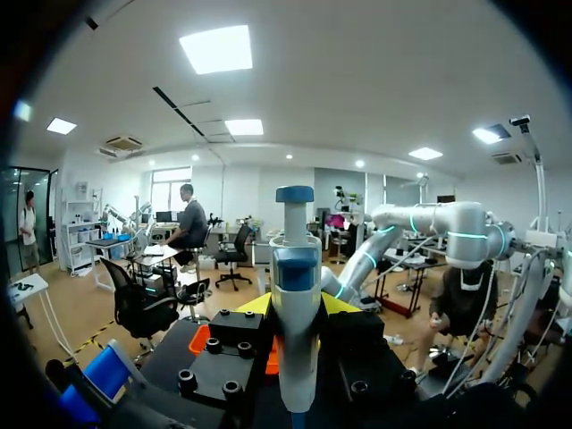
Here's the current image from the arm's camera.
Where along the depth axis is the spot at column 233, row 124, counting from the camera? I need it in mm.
2590mm.
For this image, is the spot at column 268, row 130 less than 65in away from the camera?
No.
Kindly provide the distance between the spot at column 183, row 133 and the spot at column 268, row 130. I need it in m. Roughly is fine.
1.59m.
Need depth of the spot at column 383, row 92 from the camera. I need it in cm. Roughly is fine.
162cm.
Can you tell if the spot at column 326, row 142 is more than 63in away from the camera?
Yes.
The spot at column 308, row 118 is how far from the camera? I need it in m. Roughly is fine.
2.57m.
